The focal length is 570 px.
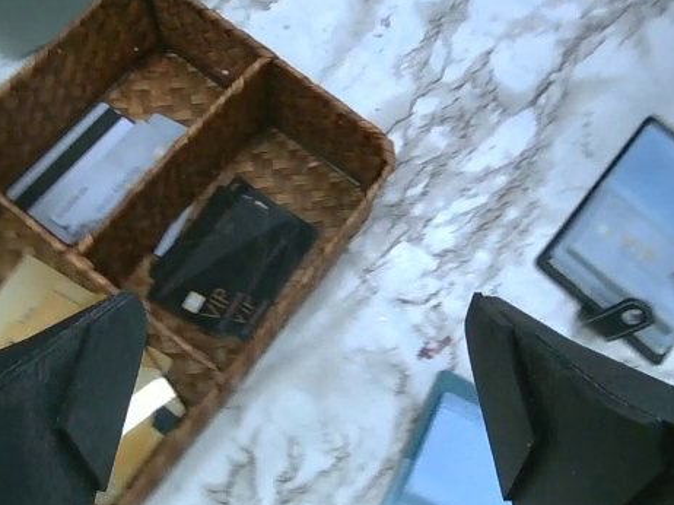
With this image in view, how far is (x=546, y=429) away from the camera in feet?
0.329

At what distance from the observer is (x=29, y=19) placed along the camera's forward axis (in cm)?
34.7

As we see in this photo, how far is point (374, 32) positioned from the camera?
1.386 ft

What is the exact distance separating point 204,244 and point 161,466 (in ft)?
0.469

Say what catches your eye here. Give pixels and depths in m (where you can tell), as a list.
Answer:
- basket (355, 143): 0.335 m
- gold card (41, 318)
- white card (104, 167): 0.362 m
- black card (231, 263): 0.357 m
- folder (450, 494): 0.329 m
- holder (654, 238): 0.391 m

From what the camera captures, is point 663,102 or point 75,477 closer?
point 75,477

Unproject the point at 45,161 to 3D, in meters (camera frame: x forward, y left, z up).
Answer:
(0.358, 0.185, 0.058)

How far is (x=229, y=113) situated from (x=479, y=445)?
24.1 cm

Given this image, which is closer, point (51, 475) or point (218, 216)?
point (51, 475)

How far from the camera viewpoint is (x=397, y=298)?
0.369 meters

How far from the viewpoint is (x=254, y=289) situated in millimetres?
355

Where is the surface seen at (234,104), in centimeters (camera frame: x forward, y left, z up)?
(31.7, 5.8, 8.3)

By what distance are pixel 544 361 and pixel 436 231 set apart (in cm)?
28.8

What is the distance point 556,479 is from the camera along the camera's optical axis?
0.315 ft

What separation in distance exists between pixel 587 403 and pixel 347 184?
0.308 meters

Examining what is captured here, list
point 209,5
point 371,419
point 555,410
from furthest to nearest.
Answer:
1. point 209,5
2. point 371,419
3. point 555,410

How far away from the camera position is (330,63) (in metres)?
0.411

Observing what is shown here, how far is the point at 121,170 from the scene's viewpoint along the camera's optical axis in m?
0.363
